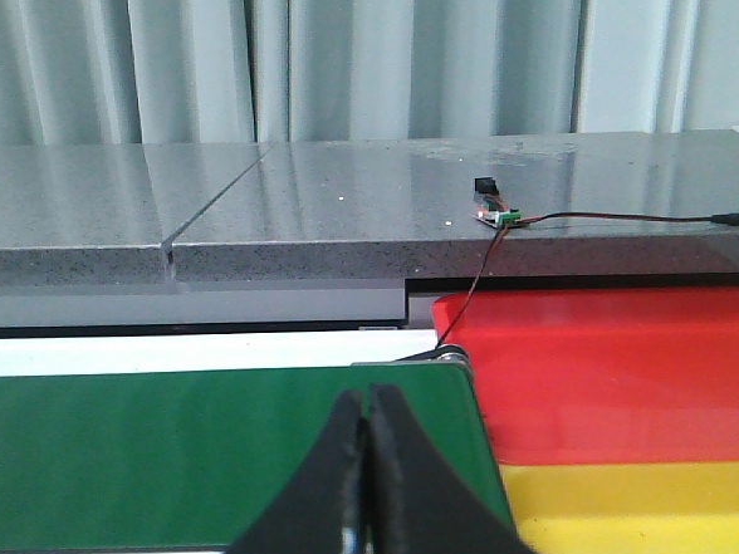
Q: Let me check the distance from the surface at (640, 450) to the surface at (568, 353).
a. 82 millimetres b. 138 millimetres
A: b
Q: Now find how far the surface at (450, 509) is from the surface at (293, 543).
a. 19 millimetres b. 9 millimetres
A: a
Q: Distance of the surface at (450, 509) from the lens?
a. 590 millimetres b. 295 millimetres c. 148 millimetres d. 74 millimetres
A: d
